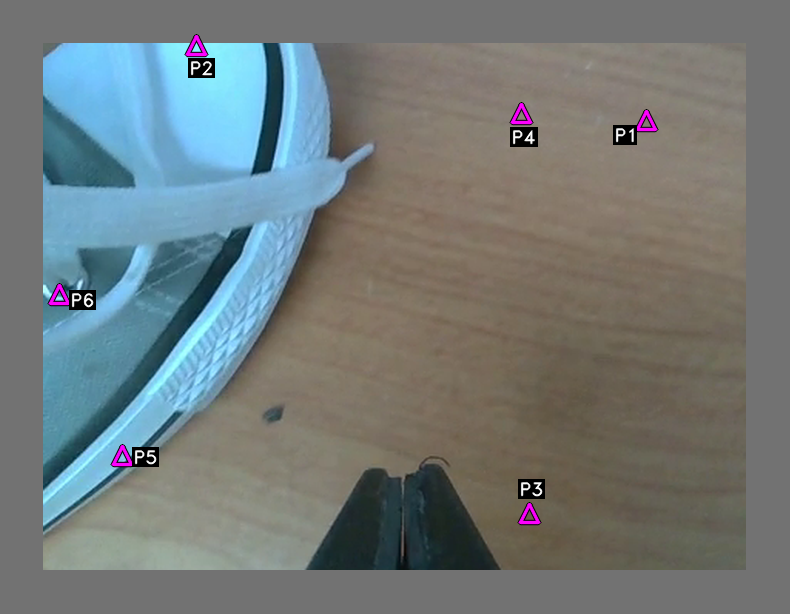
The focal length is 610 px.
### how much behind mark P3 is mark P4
0.8 inches

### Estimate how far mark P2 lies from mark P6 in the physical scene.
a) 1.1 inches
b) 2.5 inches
b

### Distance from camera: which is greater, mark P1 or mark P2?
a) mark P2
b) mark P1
b

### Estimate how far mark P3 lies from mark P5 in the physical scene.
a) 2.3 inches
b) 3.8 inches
b

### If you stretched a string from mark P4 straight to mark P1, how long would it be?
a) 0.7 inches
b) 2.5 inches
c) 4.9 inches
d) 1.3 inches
d

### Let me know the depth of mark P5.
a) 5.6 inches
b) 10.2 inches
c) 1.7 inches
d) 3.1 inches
a

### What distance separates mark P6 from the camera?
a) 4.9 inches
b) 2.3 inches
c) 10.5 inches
a

